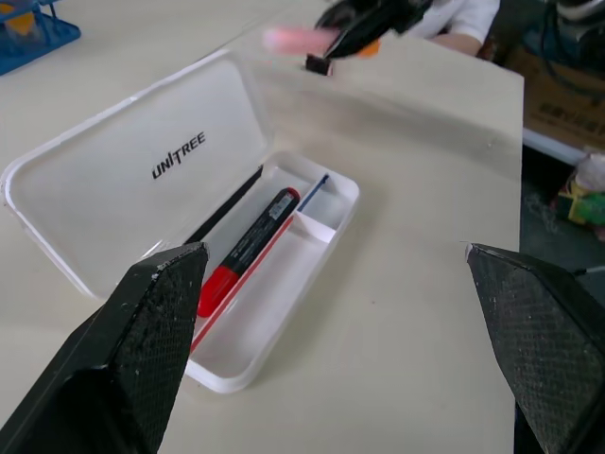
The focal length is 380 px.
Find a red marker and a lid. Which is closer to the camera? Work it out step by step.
Red marker: at (225, 276), depth ≈ 23.7 cm
Lid: at (116, 191), depth ≈ 21.6 cm
Depths: 21.6 < 23.7
Answer: lid
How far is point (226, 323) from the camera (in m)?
0.236
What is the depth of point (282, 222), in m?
0.279
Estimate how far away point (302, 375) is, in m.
0.225
